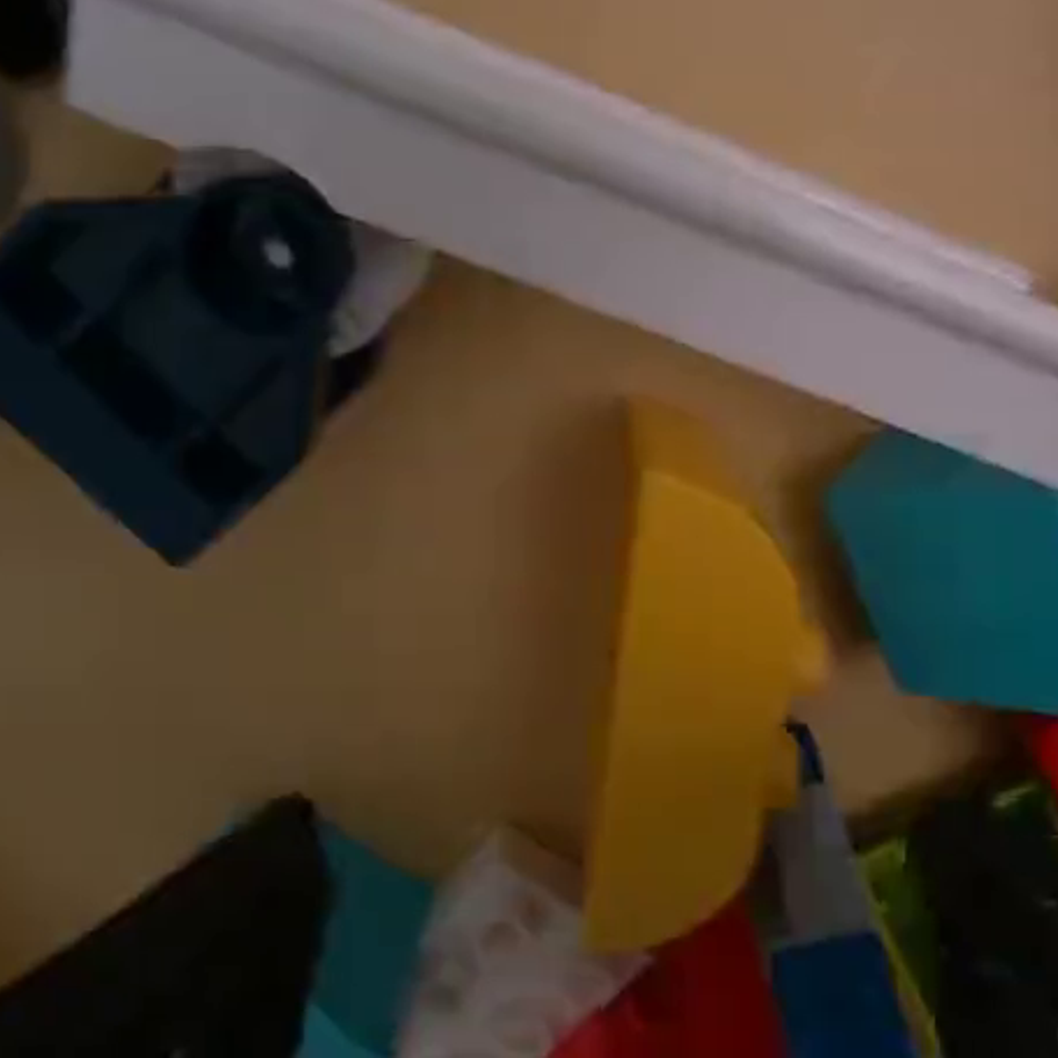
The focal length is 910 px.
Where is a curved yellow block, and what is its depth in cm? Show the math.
Position in the image: (692, 697)
Opposite edges: (613, 677), (803, 695)
Apparent span = sqrt((803 - 613)^2 + (695 - 677)^2) = 191 px
Real span: about 2.2 cm
Depth = focal length * real span / apparent span = 910 * 2.2 / 191 = 10.5 cm
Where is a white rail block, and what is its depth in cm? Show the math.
Position in the image: (602, 205)
Opposite edges: (583, 304), (657, 114)
Apparent span = sqrt((657 - 583)^2 + (304 - 114)^2) = 204 px
Real span: about 1.6 cm
Depth = focal length * real span / apparent span = 910 * 1.6 / 204 = 7.1 cm
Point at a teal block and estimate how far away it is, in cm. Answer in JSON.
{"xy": [984, 567], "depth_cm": 10.5}
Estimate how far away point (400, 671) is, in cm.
13.6
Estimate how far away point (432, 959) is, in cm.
14.1
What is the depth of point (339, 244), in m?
0.080
